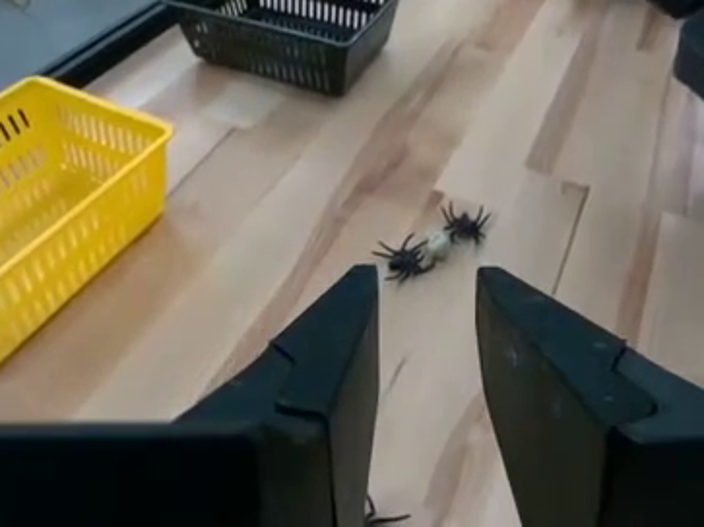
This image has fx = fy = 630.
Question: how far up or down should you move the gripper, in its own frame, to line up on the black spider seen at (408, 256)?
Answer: Down by 3.9 inches.

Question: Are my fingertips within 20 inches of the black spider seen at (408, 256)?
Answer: Yes.

